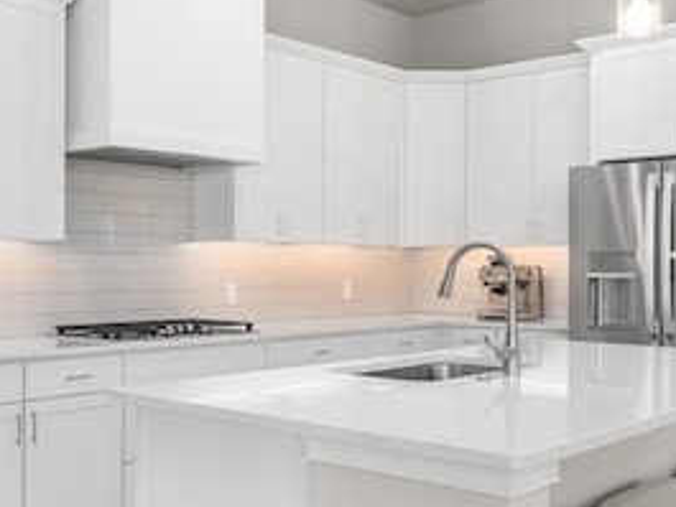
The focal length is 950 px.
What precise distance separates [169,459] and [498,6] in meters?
4.83

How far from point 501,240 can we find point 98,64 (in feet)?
9.51

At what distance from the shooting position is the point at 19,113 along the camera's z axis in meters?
3.78

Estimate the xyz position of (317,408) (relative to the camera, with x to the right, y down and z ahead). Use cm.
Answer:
(-5, 35, 216)

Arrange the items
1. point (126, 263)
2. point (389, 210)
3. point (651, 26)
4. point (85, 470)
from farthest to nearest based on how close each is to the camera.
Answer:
1. point (389, 210)
2. point (126, 263)
3. point (85, 470)
4. point (651, 26)

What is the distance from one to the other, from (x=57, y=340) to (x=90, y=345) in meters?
0.34

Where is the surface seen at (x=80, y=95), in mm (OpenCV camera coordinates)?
(-1110, -681, 4004)

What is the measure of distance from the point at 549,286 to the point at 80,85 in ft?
10.9

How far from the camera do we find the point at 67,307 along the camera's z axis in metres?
4.28

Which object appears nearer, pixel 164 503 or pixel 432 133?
pixel 164 503

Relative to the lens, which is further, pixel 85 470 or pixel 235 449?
pixel 85 470

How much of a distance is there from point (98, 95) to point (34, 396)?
130cm

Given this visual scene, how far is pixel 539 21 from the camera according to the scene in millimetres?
6265

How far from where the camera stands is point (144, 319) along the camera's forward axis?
15.3ft

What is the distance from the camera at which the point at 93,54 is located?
3.95m

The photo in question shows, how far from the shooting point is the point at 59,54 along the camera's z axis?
155 inches

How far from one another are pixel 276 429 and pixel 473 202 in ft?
13.8

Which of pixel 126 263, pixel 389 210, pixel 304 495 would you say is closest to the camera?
pixel 304 495

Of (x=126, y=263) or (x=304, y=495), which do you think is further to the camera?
(x=126, y=263)

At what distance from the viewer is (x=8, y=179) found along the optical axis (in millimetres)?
3723

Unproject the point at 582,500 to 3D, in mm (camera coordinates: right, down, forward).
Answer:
(647, 670, 2682)

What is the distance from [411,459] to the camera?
1896 millimetres

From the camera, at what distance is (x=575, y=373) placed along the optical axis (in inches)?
115
